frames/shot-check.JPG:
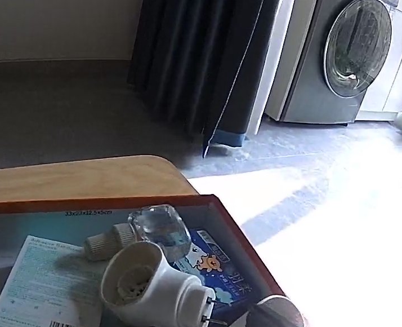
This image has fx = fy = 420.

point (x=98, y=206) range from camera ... 32 cm.
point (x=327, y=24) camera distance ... 159 cm.
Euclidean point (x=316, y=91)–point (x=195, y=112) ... 67 cm.
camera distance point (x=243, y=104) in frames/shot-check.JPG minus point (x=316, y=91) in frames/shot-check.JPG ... -46 cm.
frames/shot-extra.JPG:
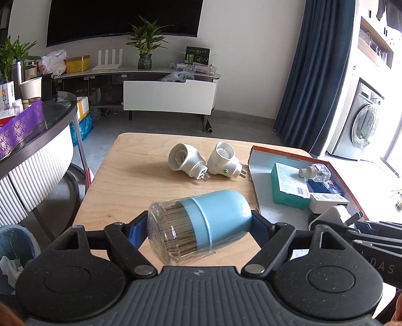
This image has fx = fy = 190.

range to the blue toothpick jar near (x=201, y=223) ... 11 cm.
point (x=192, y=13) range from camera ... 102 cm.
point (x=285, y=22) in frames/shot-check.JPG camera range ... 135 cm.
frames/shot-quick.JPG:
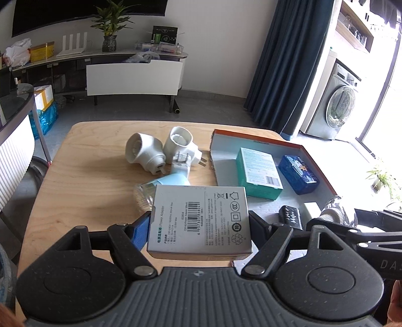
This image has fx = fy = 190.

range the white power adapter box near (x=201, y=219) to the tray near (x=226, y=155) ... 26 cm.
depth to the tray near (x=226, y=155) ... 37 cm.
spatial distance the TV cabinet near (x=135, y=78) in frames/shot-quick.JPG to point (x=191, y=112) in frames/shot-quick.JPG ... 52 cm.
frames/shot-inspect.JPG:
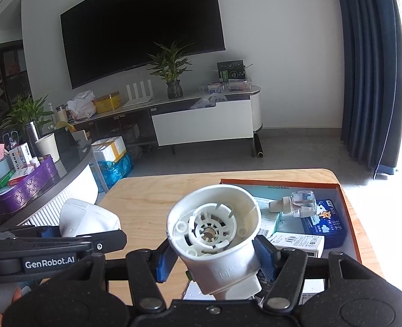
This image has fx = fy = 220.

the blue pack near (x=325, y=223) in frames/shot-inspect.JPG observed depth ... 27 cm.
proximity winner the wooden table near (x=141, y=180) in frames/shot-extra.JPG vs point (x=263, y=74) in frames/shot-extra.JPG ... The wooden table near (x=141, y=180) in frames/shot-extra.JPG.
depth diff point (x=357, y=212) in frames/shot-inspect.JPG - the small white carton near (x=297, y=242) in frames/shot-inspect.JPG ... 54 cm.
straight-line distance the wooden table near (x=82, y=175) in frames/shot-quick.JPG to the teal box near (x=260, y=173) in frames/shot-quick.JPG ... 29 cm.
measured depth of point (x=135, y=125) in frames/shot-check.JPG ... 138 cm.
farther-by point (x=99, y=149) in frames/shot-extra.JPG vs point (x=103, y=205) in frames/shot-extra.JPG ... 75 cm.
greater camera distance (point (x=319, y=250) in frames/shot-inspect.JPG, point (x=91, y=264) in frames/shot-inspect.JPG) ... Point (x=319, y=250) in frames/shot-inspect.JPG.
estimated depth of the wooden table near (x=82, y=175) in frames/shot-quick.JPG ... 26 cm.
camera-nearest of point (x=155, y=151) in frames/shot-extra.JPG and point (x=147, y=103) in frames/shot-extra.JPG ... Point (x=155, y=151) in frames/shot-extra.JPG.
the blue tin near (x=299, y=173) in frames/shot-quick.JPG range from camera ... 32 cm.
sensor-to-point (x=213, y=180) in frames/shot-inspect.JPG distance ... 50 cm.
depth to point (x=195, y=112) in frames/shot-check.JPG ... 138 cm.
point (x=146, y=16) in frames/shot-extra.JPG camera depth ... 97 cm.
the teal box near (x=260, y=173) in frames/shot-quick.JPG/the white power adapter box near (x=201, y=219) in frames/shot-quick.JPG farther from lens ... The teal box.
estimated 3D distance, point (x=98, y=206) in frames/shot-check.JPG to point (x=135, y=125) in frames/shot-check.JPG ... 108 cm.
